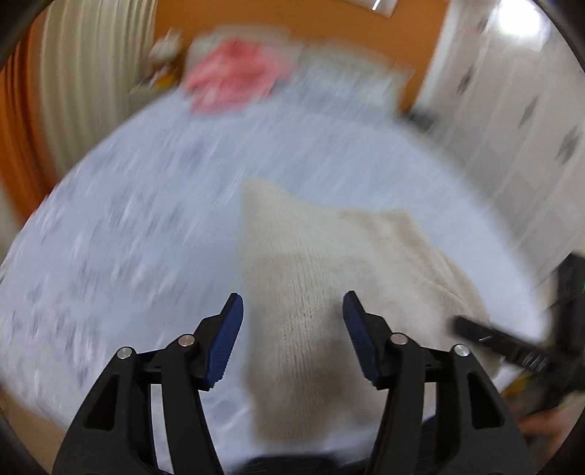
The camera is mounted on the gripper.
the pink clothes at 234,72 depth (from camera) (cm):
107
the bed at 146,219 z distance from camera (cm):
37
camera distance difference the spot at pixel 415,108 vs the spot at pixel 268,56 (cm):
66
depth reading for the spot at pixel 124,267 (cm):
29
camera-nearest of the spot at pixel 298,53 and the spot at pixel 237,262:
spot at pixel 237,262
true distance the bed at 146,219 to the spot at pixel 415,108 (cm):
251
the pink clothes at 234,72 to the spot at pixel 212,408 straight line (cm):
151
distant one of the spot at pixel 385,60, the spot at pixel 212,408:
spot at pixel 385,60
